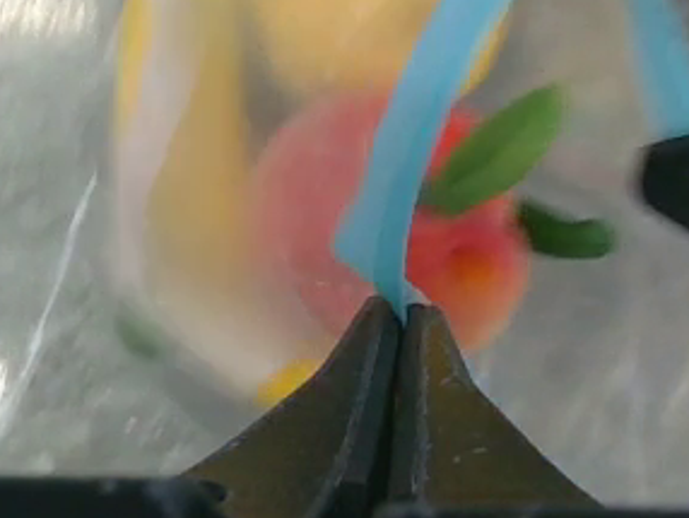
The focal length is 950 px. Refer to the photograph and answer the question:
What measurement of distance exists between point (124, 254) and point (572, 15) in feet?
0.70

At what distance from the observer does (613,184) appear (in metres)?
0.42

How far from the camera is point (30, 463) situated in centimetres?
37.7

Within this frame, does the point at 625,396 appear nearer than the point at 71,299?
No

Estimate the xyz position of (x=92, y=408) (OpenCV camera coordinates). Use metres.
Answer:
(-0.096, 0.057, 0.380)

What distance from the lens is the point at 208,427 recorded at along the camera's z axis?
0.39 m

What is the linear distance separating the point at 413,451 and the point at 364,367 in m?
0.03

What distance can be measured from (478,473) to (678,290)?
38.4 cm

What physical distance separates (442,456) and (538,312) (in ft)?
1.12

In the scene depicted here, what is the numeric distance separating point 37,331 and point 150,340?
4.1 centimetres

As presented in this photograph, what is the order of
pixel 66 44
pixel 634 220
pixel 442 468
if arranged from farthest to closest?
1. pixel 634 220
2. pixel 66 44
3. pixel 442 468

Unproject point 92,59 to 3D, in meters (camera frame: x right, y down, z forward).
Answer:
(-0.093, -0.075, 0.360)

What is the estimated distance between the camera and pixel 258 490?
0.08 metres

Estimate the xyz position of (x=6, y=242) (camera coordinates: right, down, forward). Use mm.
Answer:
(-124, -7, 363)

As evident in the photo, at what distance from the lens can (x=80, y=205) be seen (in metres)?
0.37

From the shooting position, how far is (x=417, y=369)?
11.3cm

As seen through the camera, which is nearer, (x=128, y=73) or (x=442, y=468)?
(x=442, y=468)

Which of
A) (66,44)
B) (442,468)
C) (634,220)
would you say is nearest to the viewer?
(442,468)

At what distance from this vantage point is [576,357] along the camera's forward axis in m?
0.43

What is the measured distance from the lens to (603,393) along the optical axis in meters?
0.43

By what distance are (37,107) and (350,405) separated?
11.43 inches

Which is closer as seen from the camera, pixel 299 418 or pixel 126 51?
pixel 299 418

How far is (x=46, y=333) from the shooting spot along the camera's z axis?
372 mm
